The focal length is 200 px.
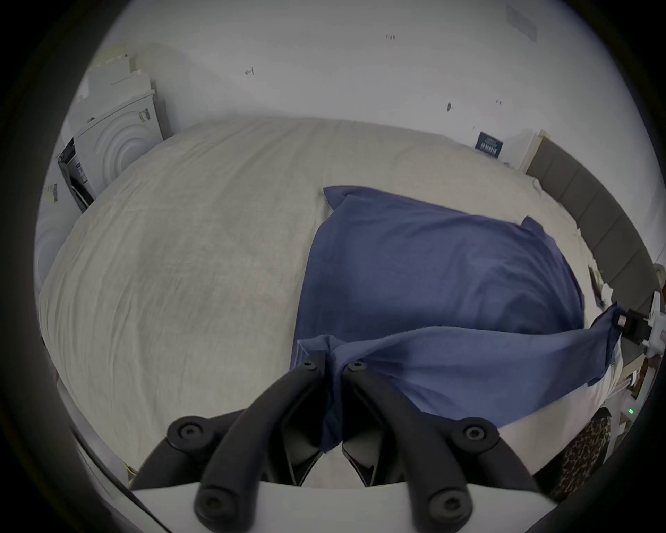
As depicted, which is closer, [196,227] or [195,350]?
[195,350]

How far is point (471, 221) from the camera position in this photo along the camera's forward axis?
0.992 ft

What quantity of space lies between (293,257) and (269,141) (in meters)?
0.449

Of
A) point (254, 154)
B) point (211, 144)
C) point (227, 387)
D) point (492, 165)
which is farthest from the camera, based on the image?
point (492, 165)

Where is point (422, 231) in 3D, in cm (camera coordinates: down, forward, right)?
(-5.3, 27.3, 13.3)

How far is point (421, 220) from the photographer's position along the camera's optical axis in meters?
0.287

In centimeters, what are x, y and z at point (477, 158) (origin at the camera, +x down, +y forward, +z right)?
(-46.6, 61.0, 61.9)

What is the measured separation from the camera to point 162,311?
0.574 ft

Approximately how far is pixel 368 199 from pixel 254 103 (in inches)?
38.14

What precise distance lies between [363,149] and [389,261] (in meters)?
0.378

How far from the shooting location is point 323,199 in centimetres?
30.3

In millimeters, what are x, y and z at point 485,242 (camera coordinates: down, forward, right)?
(-44, 278, 268)

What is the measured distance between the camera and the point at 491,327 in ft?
0.620

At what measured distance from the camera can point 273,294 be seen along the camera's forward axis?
20.3 centimetres

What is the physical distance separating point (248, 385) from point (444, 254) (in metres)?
0.287

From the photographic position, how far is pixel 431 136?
0.707 meters

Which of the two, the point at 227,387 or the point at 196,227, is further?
the point at 196,227

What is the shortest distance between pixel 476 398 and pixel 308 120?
950mm

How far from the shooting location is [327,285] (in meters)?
0.212

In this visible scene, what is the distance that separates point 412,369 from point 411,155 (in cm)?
53.6

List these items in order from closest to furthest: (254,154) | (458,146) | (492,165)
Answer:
(254,154) → (492,165) → (458,146)

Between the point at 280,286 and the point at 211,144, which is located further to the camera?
the point at 211,144

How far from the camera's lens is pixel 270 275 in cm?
21.7
